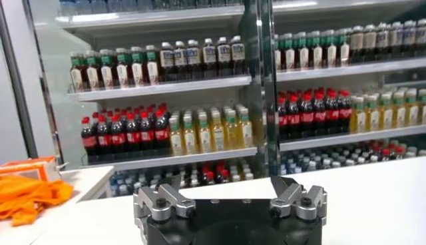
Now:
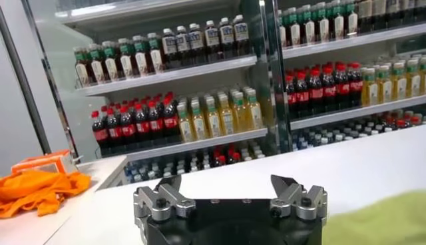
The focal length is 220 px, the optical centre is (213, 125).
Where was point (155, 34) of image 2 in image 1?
[153, 47]
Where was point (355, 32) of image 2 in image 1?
[346, 62]
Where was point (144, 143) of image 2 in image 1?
[133, 153]
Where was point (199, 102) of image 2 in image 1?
[191, 117]
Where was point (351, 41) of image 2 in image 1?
[343, 70]
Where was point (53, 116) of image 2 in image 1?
[42, 117]
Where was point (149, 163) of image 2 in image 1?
[136, 174]
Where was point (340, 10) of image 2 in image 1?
[333, 40]
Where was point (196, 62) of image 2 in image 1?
[192, 78]
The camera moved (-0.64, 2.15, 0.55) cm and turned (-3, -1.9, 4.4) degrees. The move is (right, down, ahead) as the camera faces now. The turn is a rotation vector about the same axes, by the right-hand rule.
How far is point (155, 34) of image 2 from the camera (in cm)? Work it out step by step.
In image 1: (153, 47)
Lens distortion: small
Corrected for the turn = (153, 47) rotated by (3, 1.9, -4.4) degrees = (153, 39)
Disparity in y = 39 − 34 = 5 px, too small to triangulate
Depth ≈ 106.3 cm
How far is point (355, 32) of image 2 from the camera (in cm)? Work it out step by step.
In image 1: (346, 62)
Lens distortion: small
Corrected for the turn = (346, 62) rotated by (3, 1.9, -4.4) degrees = (353, 37)
Disparity in y = 37 − 32 = 5 px, too small to triangulate
Depth ≈ 107.8 cm
